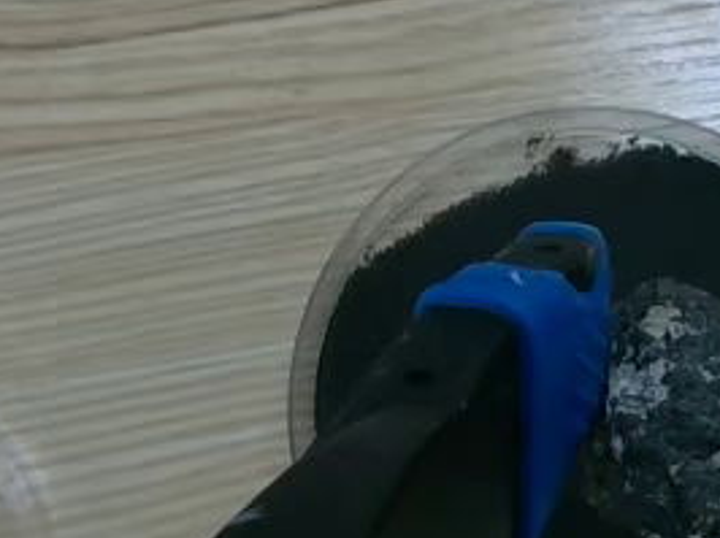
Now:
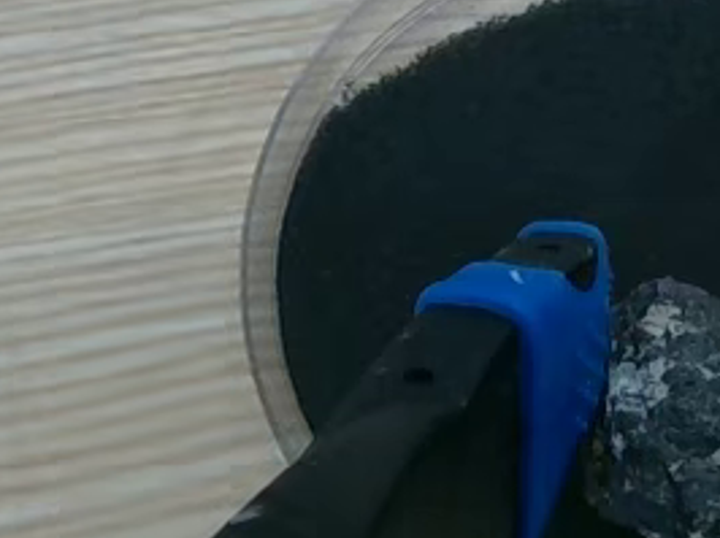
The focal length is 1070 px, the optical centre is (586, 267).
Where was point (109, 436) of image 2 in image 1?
[175, 529]
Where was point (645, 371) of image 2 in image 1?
moved
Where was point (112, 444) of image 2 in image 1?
[177, 535]
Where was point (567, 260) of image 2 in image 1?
on the gripper
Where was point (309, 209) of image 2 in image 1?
[332, 339]
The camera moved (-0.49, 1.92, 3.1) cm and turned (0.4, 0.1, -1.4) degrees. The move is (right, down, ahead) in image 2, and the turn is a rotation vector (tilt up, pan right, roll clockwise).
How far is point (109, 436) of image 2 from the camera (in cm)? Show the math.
Same point in image 1: (175, 529)
Lens distortion: small
Corrected for the turn = (175, 529) rotated by (-0.4, -0.1, 1.4) degrees = (166, 527)
Shift in y = 527 - 436 = 91 px
Pixels from centre = 527 - 267 = 260 px
Depth = (focal length * move down - pixels from centre * move ahead) / shift = (1070 * 1.92 - 260 * 3.1) / 91 = (2054.4 - 806) / 91 = 1248.4 / 91 = 13.7 cm
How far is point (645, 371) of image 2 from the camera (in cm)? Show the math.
Same point in image 1: it moved, so can't triangulate
Depth ~ 14.9 cm
